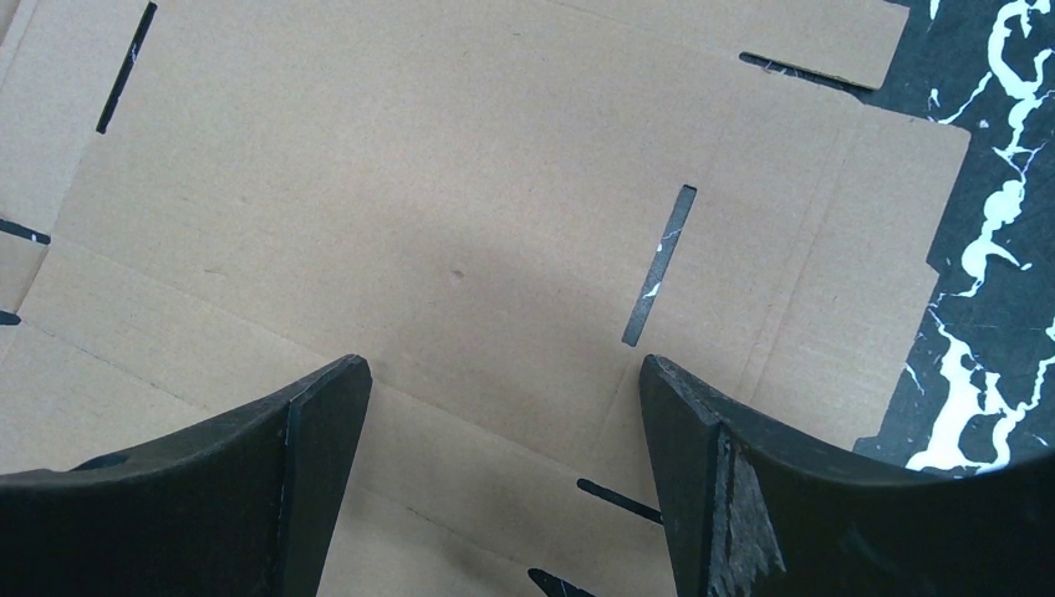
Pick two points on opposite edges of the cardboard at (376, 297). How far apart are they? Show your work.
Actual size ≈ 28.7 cm
Edges: (25, 297), (927, 297)
Size in the image = 927 - 25 = 902 px
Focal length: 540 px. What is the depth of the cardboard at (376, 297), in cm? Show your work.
Depth = focal length × actual size / size in the image = 540 × 28.7 / 902 = 17.2 cm
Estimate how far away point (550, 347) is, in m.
0.159
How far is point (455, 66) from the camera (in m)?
0.171
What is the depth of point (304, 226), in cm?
17.3
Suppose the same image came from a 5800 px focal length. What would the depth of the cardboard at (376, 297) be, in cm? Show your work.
Depth = focal length × actual size / size in the image = 5800 × 28.7 / 902 = 184.5 cm
